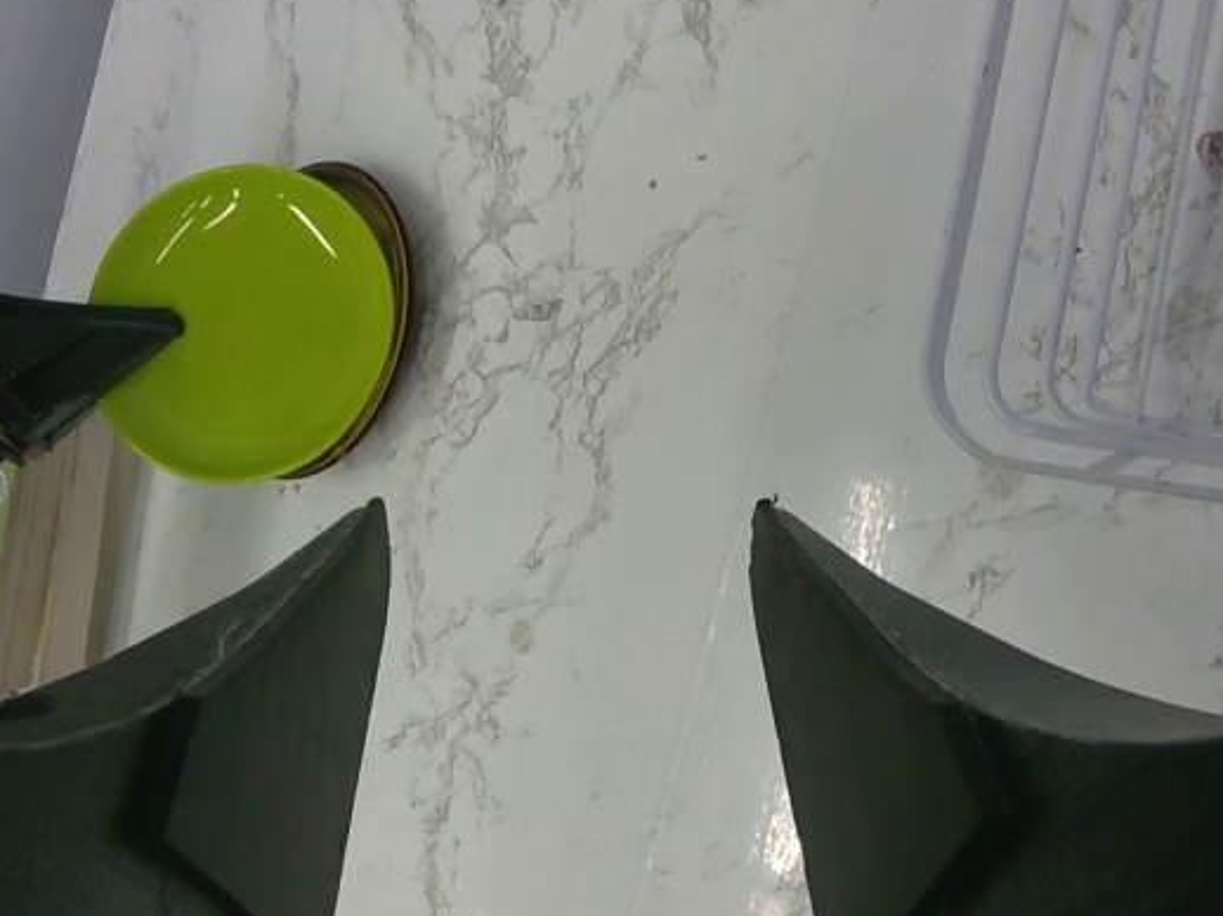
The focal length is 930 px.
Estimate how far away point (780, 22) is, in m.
0.340
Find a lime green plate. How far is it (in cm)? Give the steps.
Location: (263, 258)
Endpoints: (243, 166), (243, 480)
Span in the image = 480 - 166 = 314 px
Real span ≈ 15.0 cm
Distance = focal length * real span / span in the image = 930 * 15.0 / 314 = 44.4 cm
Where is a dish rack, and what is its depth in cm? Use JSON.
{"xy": [1139, 305], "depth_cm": 26.1}
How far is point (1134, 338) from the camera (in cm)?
26.0
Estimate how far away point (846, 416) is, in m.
0.308
